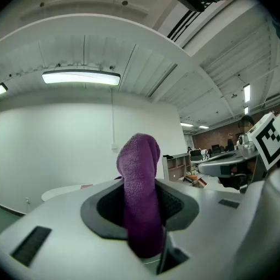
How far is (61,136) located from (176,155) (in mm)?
2219

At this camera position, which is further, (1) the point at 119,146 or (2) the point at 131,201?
(1) the point at 119,146

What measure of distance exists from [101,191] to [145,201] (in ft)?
0.16

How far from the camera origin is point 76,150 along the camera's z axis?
104.5 cm

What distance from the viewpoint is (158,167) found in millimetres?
1654

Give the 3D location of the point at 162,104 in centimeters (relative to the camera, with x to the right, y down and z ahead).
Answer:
(62.3, -97.6, 210.9)

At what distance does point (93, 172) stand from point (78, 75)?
4.473 feet

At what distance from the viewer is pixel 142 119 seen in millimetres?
1695

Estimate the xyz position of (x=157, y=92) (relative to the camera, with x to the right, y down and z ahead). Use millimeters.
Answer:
(400, -1084, 1721)

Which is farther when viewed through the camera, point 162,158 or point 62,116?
point 162,158

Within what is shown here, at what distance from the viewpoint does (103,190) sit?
2.71 inches

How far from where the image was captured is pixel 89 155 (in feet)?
3.68

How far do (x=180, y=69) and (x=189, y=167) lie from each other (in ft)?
7.27

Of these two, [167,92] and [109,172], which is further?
[167,92]

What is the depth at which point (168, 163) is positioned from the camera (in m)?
1.71

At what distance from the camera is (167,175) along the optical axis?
5.128ft

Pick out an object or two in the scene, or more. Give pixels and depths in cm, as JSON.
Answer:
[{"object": "purple cloth", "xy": [139, 192], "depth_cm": 8.3}]

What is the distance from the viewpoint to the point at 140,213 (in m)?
0.07
